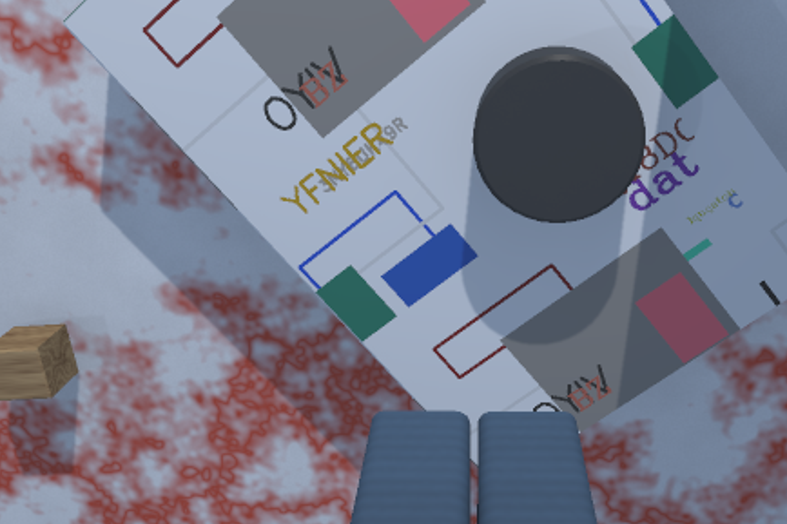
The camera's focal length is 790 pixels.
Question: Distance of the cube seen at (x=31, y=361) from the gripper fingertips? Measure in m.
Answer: 0.252 m

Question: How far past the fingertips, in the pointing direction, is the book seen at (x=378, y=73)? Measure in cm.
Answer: 16.3 cm

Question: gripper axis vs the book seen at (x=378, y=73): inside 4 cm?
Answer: yes

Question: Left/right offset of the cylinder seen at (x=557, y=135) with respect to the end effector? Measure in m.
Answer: right 0.022 m

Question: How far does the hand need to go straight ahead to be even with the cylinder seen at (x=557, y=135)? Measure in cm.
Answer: 14.0 cm

